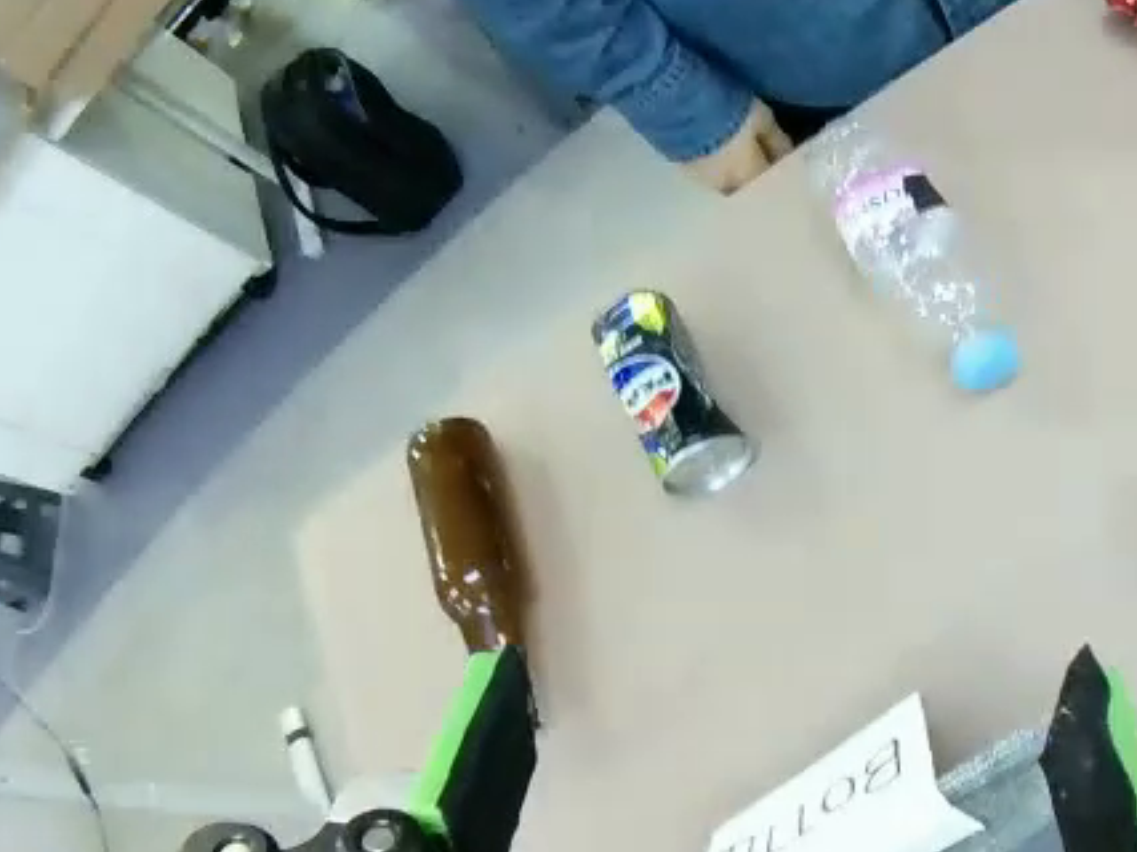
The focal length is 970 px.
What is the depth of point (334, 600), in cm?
51.0
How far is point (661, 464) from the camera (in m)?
0.448
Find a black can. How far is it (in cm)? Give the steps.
Pixel: (672, 392)
Opposite edges: (615, 302), (722, 489)
Size in the image = √((722 - 615)² + (489 - 302)²) = 215 px
Actual size ≈ 10.3 cm
Distance from the camera = focal length · actual size / size in the image = 970 · 10.3 / 215 = 46.5 cm
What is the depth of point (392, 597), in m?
0.496
